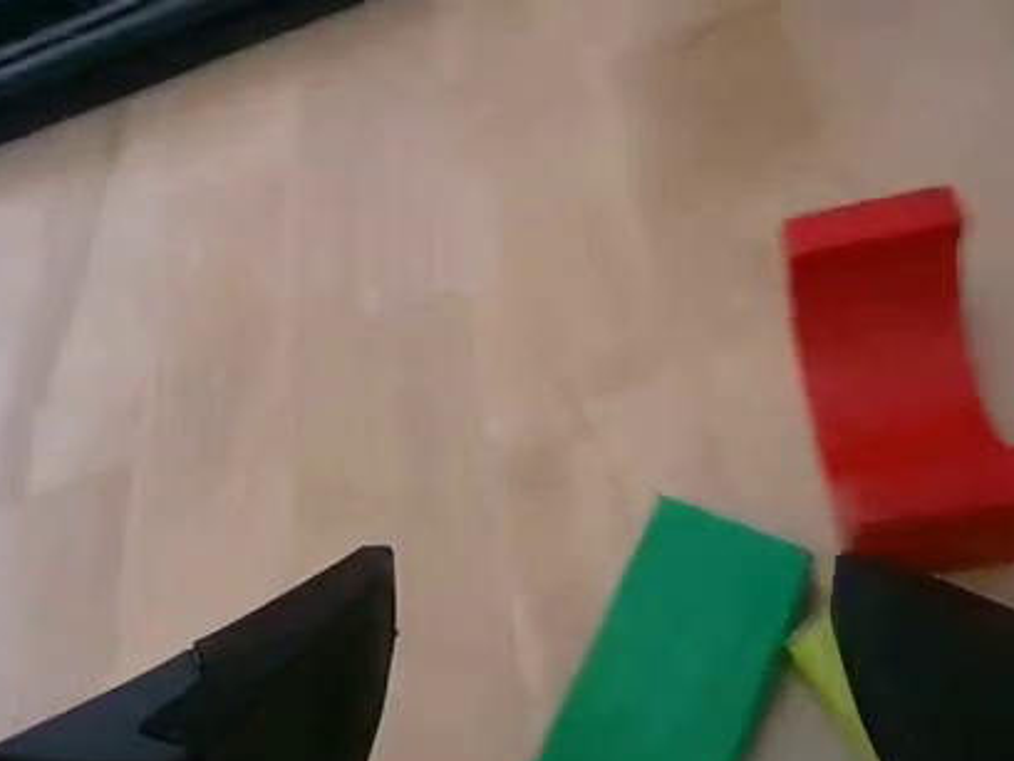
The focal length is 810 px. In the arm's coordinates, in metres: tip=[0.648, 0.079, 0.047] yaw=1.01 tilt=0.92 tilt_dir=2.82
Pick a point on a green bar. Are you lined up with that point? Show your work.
Green bar: pixel (668, 687)
Spot straight below the gripper: (663, 654)
Error right in the image: about 0.001 m
Error up in the image: about -0.005 m
Image right, in the arm's axes = (cos(yaw), sin(yaw)) = (cos(1.01), sin(1.01)) = (0.532, 0.847)
Image up, in the arm's axes = (-sin(yaw), cos(yaw)) = (-0.847, 0.532)
Move = error right * image right + error up * image up = 0.001 * (0.532, 0.847) + (-0.005) * (-0.847, 0.532) = (0.005, -0.002) m
New position = tip + move = (0.648, 0.079) + (0.005, -0.002) = (0.653, 0.077) m
Length of the move = sqrt(0.005^2 + (-0.002)^2) = 0.005 m
Lined up (within 0.02 m)? 0.005 < 0.02, so yes
